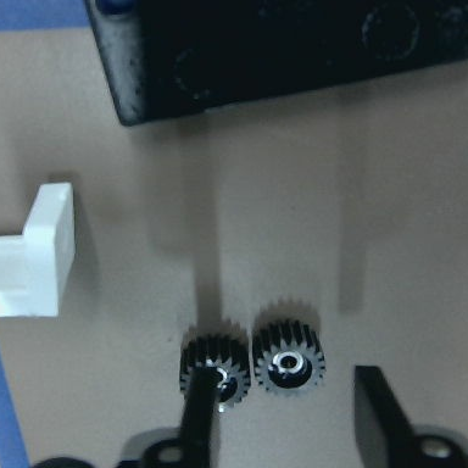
Prompt: Before I do anything, I need to know how wide the bearing gear near <289, 360> is. Spell it out.
Response: twenty-one millimetres

Prompt: Can you tell how far the bearing gear near <289, 360> is from the camera? Spell it out.
Response: one hundred seventy-seven millimetres

